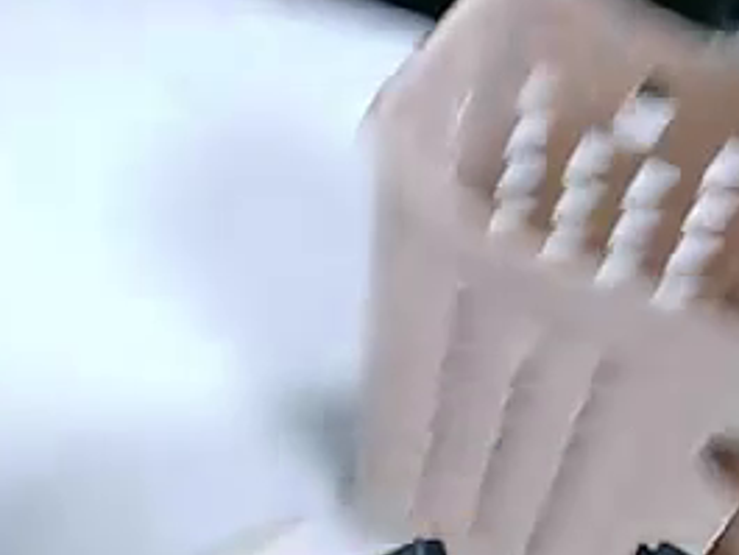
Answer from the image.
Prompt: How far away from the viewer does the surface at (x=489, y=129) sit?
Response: Approximately 31.0 cm.

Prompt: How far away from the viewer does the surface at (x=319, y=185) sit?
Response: Approximately 42.8 cm.

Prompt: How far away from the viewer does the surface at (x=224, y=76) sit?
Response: Approximately 45.6 cm.

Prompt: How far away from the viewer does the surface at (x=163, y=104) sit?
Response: Approximately 44.6 cm.

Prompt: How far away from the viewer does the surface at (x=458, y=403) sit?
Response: Approximately 29.4 cm.

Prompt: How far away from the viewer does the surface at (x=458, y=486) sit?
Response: Approximately 32.2 cm.

